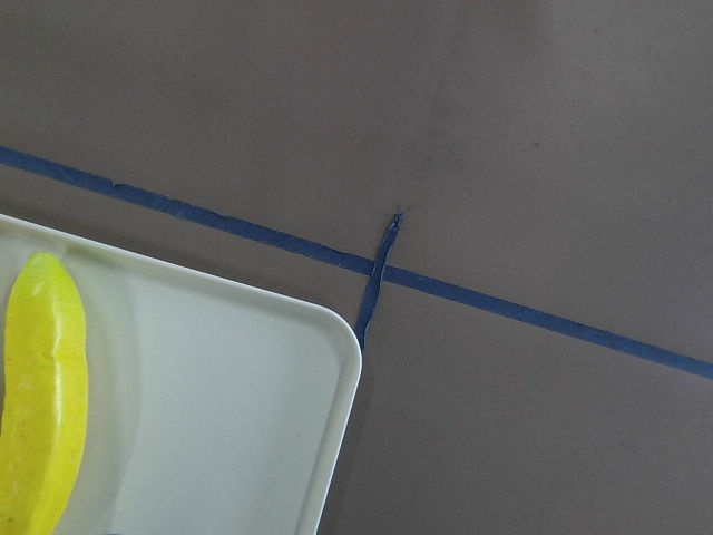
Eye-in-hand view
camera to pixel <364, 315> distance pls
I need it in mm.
321mm
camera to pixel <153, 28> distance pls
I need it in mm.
320mm
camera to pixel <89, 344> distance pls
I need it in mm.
302mm
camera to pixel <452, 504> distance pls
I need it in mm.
318mm
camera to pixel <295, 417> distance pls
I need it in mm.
309mm
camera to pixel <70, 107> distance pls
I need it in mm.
310mm
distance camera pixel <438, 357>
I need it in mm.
324mm
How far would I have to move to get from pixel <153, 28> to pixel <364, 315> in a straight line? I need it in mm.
221mm
